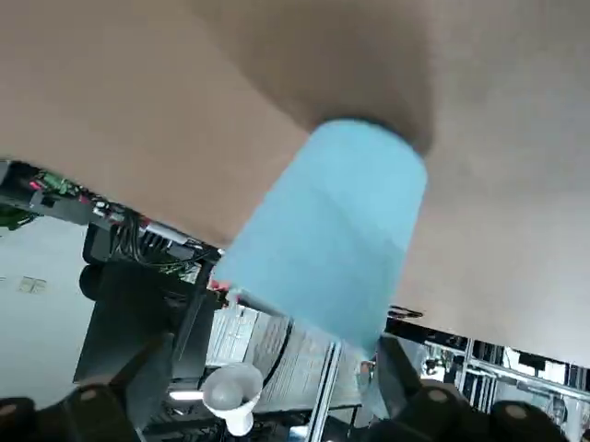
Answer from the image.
> The blue cup near (332, 222), relative to the gripper: left side or right side?
right
